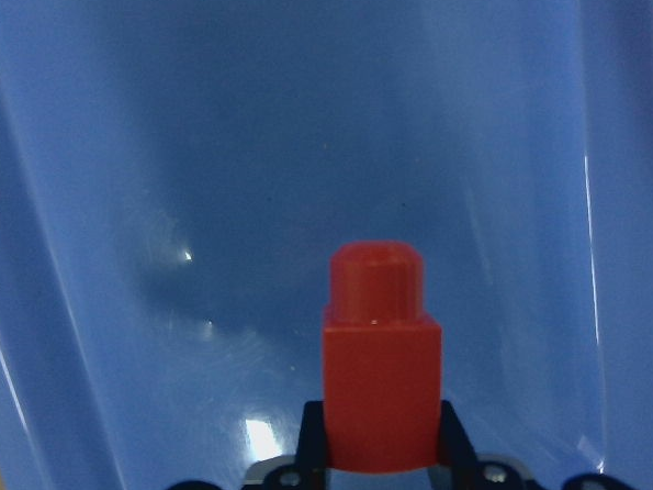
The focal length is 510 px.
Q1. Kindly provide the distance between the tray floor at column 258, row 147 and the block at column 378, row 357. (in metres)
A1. 0.098

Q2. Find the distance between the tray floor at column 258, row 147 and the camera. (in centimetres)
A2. 19.7

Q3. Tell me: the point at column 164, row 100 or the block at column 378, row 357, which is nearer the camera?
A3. block at column 378, row 357

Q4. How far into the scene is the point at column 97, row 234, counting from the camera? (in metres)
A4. 0.191

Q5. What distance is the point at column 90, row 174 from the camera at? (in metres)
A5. 0.187

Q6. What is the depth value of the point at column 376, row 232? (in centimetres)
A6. 21.0

